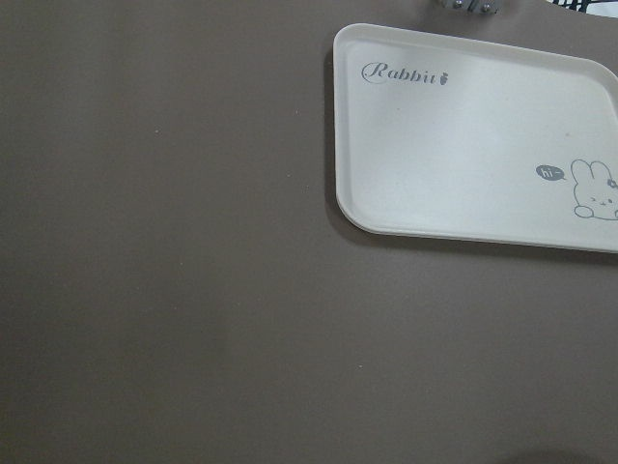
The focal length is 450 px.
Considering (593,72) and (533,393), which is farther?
(593,72)

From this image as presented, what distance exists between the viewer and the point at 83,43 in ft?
1.240

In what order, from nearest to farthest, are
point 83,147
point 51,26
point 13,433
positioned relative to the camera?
point 13,433, point 83,147, point 51,26

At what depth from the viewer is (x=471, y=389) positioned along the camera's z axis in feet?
1.020

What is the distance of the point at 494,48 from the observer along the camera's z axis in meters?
0.455

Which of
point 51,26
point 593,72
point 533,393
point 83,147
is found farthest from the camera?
point 593,72

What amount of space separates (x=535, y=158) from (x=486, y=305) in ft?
0.521

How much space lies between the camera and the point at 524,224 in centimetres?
37.4

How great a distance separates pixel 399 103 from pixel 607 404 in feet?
0.947

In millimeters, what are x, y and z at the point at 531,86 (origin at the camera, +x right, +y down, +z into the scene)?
(221, -147, 446)

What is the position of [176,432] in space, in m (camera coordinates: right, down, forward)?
(-0.080, 0.119, 0.269)

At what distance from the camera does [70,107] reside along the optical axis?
1.148 ft

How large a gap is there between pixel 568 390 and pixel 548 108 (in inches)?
10.46

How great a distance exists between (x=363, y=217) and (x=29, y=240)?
0.775 ft

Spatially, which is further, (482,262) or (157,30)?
(157,30)

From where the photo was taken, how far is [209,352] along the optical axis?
29.2 centimetres

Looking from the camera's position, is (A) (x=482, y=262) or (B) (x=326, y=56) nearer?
(A) (x=482, y=262)

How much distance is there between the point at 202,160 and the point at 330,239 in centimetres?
11.7

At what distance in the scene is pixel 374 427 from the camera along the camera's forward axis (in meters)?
0.290

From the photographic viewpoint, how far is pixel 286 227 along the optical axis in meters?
0.338

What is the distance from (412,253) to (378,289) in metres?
0.043

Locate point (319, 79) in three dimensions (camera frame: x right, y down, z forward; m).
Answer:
(0.009, -0.139, 0.405)

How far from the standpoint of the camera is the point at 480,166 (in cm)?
39.3
